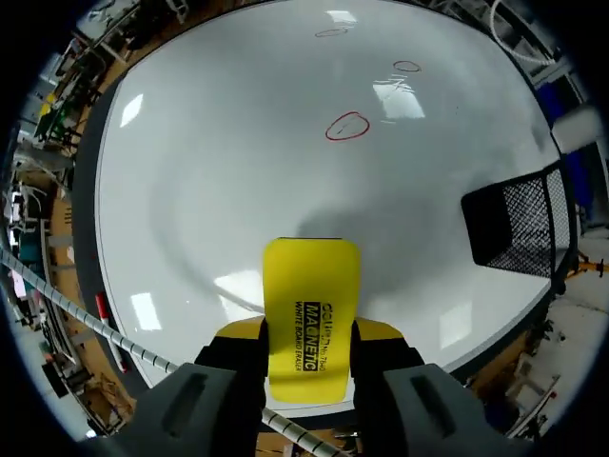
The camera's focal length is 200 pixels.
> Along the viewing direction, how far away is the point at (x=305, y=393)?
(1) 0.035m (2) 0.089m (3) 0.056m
(2)
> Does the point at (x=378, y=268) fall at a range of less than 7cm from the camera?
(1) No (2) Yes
(1)
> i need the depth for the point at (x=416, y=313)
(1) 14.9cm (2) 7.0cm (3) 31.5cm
(1)
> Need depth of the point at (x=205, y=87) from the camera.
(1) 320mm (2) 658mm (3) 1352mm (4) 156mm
(4)
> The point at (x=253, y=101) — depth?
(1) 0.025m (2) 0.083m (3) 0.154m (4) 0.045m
(3)
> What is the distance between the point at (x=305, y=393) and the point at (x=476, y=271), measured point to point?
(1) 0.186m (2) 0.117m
(1)
